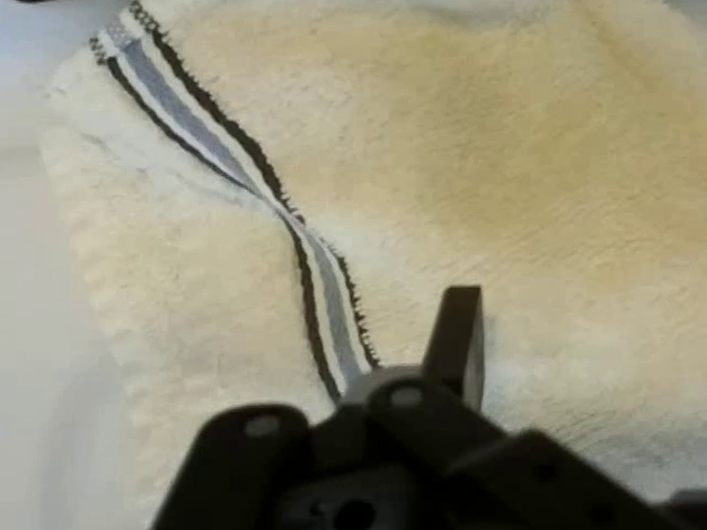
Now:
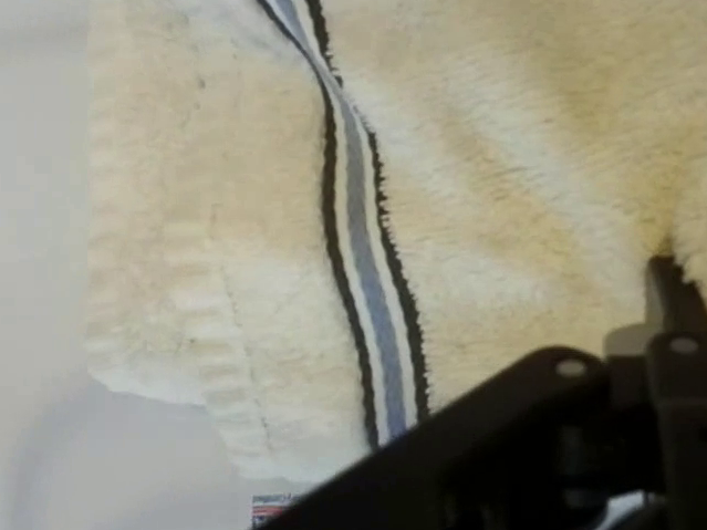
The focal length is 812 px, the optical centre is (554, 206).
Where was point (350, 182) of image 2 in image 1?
[329, 306]
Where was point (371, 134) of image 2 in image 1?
[340, 258]
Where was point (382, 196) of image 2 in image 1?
[359, 315]
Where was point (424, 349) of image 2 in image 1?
hidden
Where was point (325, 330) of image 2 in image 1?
hidden
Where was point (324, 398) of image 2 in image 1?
hidden
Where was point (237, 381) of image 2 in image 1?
hidden
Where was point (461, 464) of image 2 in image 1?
on the gripper
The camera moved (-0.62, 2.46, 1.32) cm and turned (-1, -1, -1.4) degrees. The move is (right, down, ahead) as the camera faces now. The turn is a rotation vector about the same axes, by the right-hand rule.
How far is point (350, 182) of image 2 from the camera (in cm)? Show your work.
In image 1: (329, 306)
Lens distortion: small
Corrected for the turn = (329, 306) rotated by (1, 1, 1.4) degrees = (342, 286)
Disparity in y = 286 - 182 = 104 px
Pixels from centre = 286 - 206 = 80 px
Depth = (focal length * move down - pixels from centre * move ahead) / disparity = (812 * 2.46 - 80 * 1.32) / 104 = (1997.52 - 105.6) / 104 = 1891.92 / 104 = 18.2 cm
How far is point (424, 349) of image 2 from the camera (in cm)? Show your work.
In image 1: hidden, so can't triangulate
Depth ~ 17.5 cm
